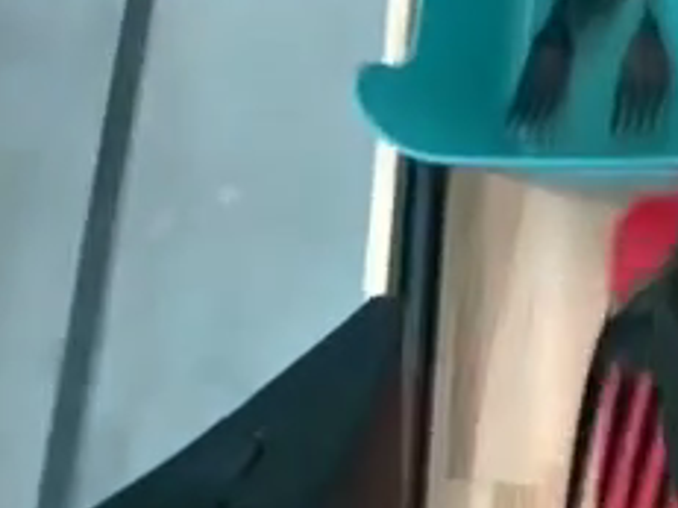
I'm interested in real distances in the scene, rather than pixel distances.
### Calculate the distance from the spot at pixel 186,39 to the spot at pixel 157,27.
3.3 inches

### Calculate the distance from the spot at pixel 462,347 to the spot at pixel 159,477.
15.3 inches

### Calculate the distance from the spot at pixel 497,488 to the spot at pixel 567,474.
1.6 inches

